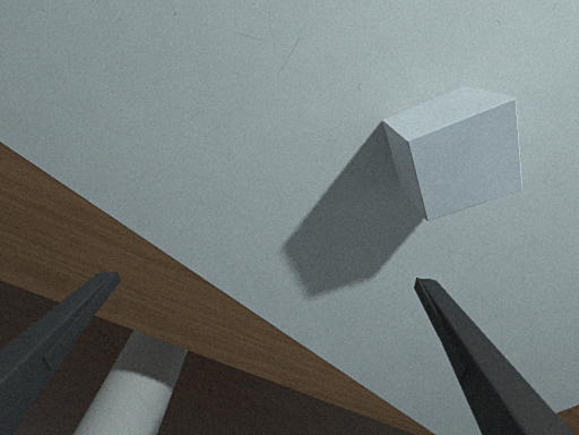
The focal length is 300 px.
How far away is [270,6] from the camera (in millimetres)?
149

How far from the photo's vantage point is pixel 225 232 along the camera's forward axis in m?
0.215

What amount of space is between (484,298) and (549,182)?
3.91 inches

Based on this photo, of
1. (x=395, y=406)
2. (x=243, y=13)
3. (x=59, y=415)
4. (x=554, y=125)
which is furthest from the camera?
(x=59, y=415)

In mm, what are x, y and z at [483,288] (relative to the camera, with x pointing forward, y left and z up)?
(234, -151, -55)

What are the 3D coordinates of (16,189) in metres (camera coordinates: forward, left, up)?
(0.203, 0.184, 0.019)

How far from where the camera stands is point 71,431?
61.18 inches

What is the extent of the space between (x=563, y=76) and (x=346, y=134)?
117 millimetres

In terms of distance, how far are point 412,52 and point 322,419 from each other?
1666mm

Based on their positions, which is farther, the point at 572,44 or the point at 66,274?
the point at 66,274

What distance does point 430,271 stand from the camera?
227 millimetres

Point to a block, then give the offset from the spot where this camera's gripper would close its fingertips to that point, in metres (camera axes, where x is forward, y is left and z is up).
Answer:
(457, 151), offset (0.028, -0.085, 0.052)

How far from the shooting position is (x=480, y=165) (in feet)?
0.458

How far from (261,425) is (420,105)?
171.7 cm

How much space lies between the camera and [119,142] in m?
0.185

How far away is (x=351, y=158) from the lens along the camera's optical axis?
0.610ft

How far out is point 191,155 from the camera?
0.616 feet

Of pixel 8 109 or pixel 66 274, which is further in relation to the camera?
pixel 66 274
